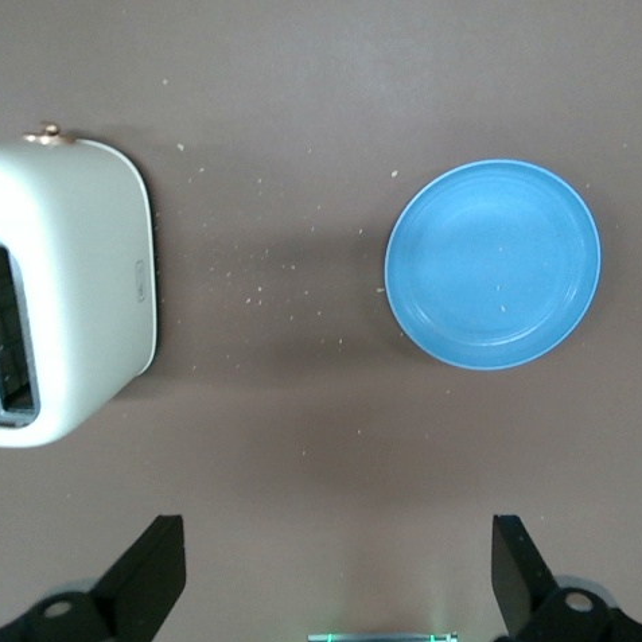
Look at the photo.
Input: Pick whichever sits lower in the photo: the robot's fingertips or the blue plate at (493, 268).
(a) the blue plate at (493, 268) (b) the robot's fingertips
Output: (b)
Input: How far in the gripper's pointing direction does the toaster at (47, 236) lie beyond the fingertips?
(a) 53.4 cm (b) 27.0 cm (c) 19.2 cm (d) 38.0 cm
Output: (c)
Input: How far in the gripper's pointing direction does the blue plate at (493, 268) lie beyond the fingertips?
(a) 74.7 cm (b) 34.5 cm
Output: (b)
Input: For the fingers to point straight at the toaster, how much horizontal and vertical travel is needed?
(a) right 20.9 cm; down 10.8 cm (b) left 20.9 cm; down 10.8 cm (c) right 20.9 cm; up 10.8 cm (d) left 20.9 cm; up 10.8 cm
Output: (d)
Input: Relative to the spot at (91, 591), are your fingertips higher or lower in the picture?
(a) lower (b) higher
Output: (b)
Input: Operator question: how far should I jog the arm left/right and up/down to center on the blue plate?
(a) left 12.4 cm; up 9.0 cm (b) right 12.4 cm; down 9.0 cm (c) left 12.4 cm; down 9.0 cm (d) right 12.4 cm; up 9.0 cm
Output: (d)
